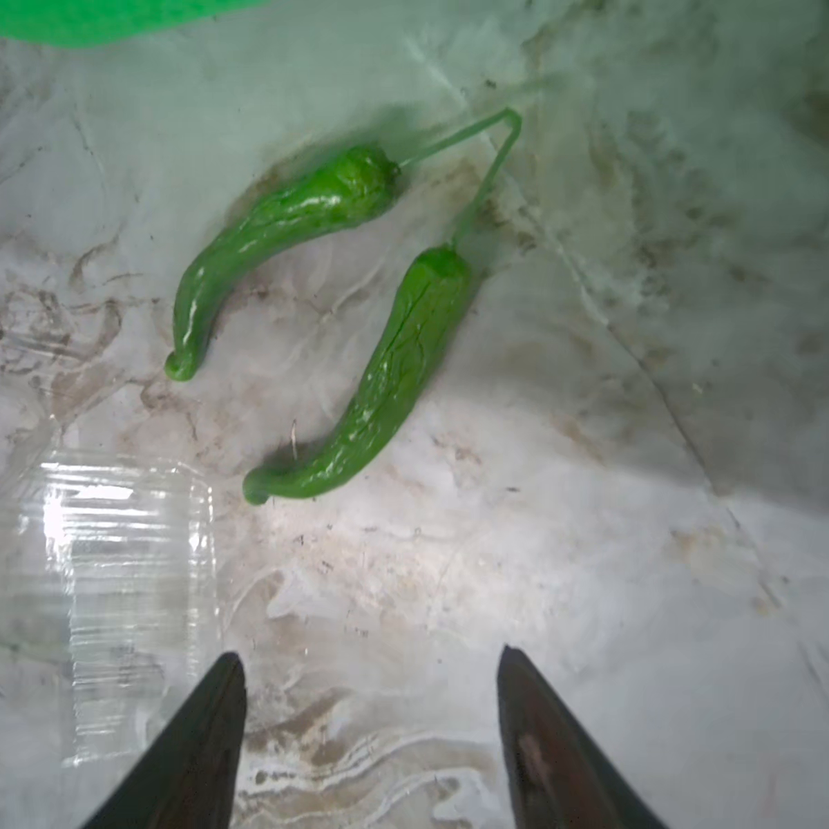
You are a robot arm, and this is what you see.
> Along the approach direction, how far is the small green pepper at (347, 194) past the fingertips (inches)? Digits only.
2.8
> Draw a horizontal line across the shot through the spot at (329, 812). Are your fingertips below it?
no
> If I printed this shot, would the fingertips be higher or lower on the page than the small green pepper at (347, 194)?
lower
